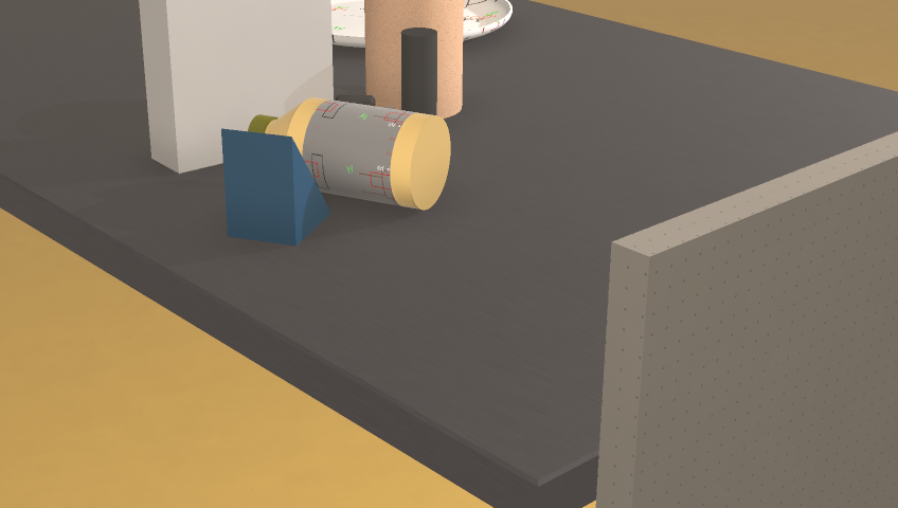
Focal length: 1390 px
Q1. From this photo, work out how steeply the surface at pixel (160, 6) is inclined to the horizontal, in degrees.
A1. 90 deg

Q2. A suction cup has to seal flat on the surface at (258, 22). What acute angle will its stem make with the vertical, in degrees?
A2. 90 deg

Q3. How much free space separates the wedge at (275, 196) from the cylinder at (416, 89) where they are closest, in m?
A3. 0.169m

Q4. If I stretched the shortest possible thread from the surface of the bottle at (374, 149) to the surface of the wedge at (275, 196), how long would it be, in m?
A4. 0.018m

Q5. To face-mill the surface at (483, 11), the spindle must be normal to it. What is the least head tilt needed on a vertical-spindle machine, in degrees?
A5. 16 deg

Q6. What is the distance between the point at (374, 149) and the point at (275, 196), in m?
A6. 0.081m

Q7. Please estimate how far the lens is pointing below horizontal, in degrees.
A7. 23 deg

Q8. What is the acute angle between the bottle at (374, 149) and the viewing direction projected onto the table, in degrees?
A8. 66 deg

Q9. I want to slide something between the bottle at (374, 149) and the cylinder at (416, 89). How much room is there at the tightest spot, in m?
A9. 0.096m

